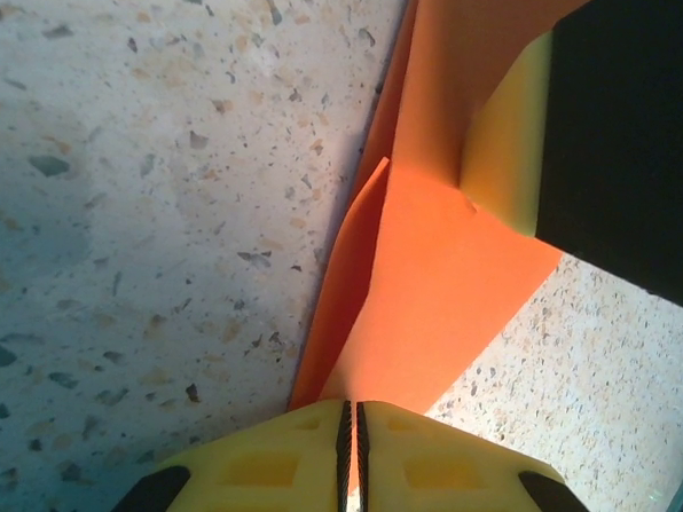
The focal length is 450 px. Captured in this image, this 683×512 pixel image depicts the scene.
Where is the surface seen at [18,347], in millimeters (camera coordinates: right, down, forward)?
(-44, 13, 61)

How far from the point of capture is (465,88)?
4.26 inches

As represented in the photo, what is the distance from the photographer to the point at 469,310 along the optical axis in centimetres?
12.4

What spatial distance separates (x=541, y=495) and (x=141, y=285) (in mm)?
64

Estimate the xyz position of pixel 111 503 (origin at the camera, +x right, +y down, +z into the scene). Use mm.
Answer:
(-37, 40, 71)

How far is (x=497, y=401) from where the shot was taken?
5.52 inches

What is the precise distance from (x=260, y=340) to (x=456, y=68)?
7.7cm

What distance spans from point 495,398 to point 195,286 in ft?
0.34

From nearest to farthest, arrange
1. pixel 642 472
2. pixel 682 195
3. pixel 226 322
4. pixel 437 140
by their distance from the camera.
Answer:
pixel 682 195
pixel 226 322
pixel 437 140
pixel 642 472

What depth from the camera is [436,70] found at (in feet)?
0.33

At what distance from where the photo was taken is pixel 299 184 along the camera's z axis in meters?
0.09

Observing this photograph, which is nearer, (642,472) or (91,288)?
(91,288)

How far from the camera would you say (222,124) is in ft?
0.25

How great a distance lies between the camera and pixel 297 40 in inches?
3.23

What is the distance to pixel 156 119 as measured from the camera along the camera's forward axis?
6.9 cm

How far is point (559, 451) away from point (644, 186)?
0.483 ft

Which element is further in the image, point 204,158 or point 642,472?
point 642,472
